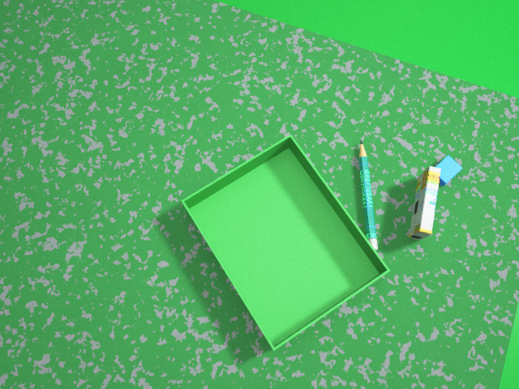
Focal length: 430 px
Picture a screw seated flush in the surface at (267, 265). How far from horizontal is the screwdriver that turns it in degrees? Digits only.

90

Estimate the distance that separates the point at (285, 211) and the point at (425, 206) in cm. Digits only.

15

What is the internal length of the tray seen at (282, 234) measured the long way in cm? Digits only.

18

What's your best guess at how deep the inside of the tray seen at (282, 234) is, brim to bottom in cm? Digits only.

3

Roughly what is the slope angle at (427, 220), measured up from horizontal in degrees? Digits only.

0

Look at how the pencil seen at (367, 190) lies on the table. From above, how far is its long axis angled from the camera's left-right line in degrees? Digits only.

88

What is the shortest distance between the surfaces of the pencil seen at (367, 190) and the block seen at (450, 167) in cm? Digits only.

7

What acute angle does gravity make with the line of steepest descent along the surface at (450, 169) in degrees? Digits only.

90

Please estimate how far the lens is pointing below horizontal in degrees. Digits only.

73

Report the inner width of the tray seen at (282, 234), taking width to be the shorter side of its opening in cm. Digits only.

14

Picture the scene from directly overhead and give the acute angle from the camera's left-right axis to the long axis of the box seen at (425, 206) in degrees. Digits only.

76

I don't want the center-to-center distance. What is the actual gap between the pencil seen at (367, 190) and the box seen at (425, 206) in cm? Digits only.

4

